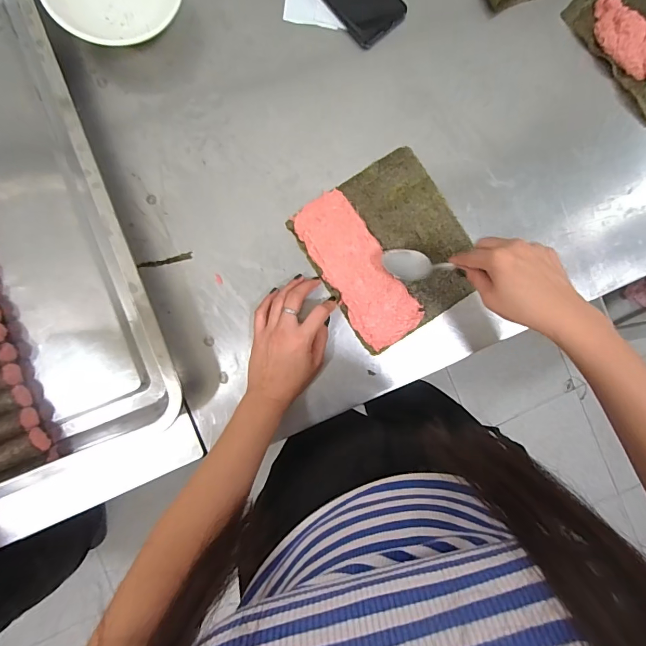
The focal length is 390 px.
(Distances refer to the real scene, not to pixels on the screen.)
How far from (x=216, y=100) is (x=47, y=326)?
1.057ft

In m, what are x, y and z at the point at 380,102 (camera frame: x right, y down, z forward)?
(0.073, -0.276, 0.468)

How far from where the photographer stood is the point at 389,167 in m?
0.470

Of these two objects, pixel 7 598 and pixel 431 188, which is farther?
pixel 7 598

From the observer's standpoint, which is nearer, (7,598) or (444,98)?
(444,98)

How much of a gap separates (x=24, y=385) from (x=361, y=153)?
0.460m

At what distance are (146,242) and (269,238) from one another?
137mm

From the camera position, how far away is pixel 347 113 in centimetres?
46.8

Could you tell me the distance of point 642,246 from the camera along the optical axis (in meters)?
0.479

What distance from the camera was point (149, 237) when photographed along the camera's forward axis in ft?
1.523

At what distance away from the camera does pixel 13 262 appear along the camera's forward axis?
1.541 ft

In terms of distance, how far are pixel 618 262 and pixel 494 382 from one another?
0.872m

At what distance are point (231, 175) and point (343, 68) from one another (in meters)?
0.192

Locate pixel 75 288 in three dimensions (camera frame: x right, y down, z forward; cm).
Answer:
(-27.2, -4.1, 46.4)

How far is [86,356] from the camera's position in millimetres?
468

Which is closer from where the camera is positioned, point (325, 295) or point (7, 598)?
point (325, 295)

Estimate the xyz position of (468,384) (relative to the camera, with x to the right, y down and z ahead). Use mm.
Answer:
(486, 199, 1263)

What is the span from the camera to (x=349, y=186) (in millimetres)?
469

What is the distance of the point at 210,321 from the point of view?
46.7 cm

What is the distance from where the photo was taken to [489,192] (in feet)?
1.559

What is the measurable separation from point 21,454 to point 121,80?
42.5 cm
